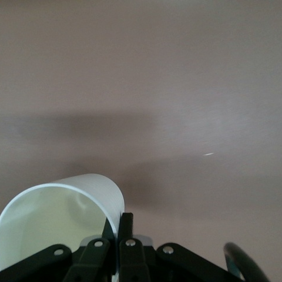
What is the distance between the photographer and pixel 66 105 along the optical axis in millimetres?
265

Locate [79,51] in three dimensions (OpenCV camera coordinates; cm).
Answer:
(-7.1, -10.4, 26.1)

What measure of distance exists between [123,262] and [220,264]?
0.23m

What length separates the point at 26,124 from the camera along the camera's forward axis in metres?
0.27

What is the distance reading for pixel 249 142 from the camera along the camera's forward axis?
261 mm

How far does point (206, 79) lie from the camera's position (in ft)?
0.85

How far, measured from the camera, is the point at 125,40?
10.16 inches

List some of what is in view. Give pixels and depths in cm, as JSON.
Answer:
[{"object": "cup", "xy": [51, 217], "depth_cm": 17.7}]

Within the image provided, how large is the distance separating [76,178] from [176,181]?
127mm

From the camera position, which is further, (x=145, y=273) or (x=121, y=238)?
(x=121, y=238)

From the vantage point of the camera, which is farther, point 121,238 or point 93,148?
point 93,148

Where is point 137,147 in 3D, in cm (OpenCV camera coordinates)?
(-0.4, 0.8, 26.6)

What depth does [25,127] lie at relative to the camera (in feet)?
0.88

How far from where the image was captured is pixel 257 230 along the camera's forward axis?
26.7cm

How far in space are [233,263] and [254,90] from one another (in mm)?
182

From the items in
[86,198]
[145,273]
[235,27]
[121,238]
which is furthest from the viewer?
[235,27]

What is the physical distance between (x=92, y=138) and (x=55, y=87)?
0.07 m

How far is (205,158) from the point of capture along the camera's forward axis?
26.4cm
